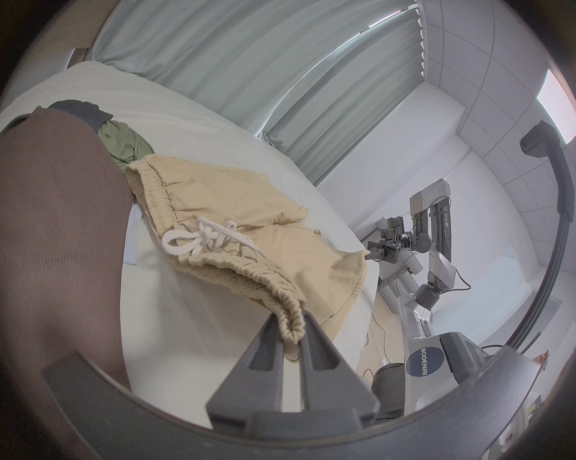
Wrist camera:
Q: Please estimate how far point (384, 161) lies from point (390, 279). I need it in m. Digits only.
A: 1.81
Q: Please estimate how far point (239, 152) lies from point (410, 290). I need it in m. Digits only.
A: 2.74
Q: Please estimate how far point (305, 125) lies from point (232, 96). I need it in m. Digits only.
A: 0.78
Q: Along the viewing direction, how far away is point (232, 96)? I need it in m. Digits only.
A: 0.88
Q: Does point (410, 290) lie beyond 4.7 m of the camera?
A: No
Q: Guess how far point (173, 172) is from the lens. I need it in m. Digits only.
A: 0.18
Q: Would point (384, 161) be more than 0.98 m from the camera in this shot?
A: Yes
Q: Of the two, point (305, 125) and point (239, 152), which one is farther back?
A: point (305, 125)
